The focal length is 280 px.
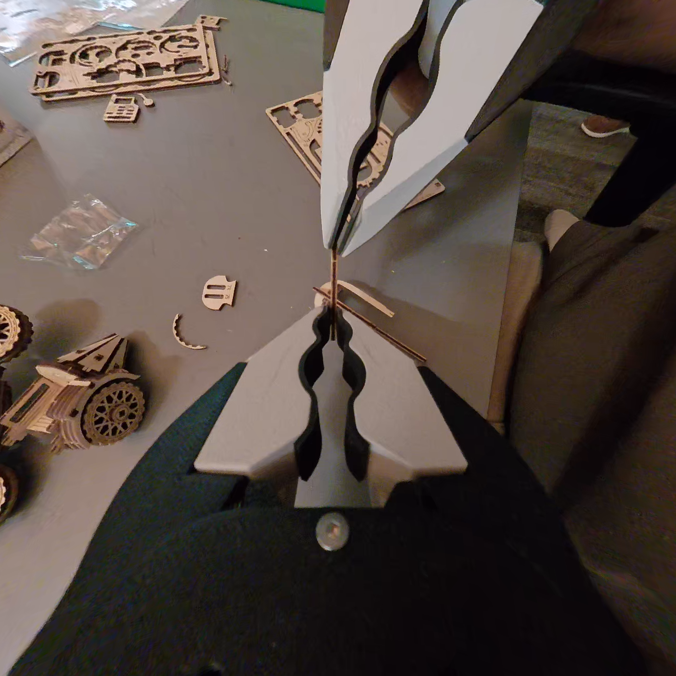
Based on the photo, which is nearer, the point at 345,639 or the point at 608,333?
the point at 345,639

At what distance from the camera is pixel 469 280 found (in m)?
0.213

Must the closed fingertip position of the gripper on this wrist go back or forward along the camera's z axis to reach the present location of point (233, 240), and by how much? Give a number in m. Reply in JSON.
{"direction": "forward", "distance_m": 0.068}

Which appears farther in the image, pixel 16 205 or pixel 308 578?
pixel 16 205

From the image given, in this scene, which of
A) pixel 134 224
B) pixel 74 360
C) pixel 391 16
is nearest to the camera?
pixel 391 16

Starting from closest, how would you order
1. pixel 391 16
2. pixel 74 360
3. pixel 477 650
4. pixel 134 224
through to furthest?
1. pixel 477 650
2. pixel 391 16
3. pixel 74 360
4. pixel 134 224

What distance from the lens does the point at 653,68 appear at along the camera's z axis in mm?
210

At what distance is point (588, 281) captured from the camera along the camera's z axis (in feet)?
0.659

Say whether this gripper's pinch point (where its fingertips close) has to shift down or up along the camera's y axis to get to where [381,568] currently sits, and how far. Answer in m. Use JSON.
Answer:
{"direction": "down", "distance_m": 0.052}

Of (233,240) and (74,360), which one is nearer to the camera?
(74,360)

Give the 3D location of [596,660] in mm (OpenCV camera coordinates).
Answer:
(34, 43, 38)

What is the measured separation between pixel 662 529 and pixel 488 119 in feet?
0.534

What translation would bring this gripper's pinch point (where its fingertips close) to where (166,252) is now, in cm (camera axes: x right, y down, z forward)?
(-13.0, -5.0, 6.2)

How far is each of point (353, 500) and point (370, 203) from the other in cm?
15.3

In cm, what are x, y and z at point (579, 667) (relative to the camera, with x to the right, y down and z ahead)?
(3.2, 4.3, 3.7)

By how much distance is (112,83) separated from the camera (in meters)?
0.274

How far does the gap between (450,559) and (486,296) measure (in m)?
0.197

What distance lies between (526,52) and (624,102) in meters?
0.222

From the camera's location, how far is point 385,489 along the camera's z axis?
7.4cm

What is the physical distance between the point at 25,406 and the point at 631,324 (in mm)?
329

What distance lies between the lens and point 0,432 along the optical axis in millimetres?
151

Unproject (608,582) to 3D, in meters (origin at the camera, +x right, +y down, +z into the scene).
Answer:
(0.113, 0.102, 0.119)

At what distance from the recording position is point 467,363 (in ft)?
0.622

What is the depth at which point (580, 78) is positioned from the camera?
22.3 centimetres

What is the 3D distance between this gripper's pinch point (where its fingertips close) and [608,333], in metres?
0.156

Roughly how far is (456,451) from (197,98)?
1.230 ft

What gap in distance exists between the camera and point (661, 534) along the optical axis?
10.4 cm
